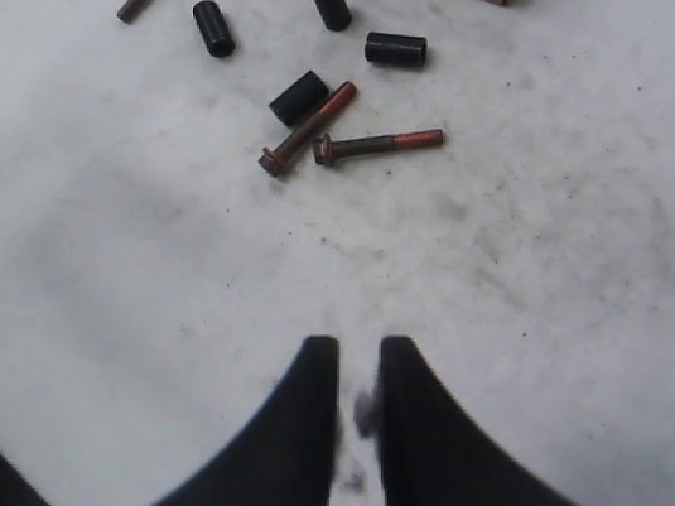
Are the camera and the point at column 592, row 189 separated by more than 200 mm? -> Yes
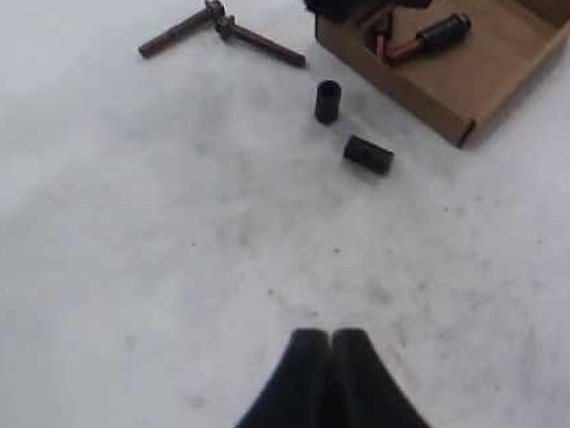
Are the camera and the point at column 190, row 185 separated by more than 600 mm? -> No
